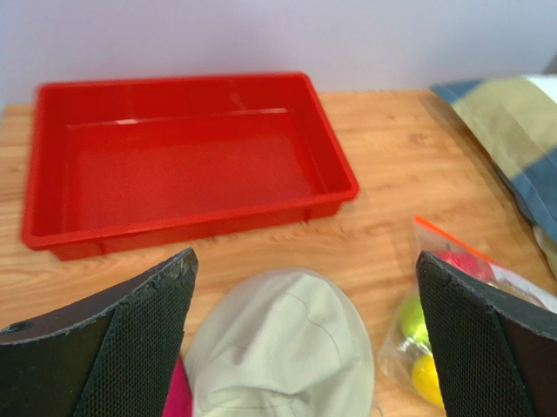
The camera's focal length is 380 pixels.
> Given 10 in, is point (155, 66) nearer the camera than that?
No.
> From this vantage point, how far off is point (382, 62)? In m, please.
0.755 m, roughly.
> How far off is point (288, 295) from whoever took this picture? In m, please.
Its depth is about 0.394 m.
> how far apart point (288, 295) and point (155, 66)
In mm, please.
About 487 mm apart.
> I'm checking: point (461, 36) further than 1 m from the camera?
No.
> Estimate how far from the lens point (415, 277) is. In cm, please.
55.5 cm.
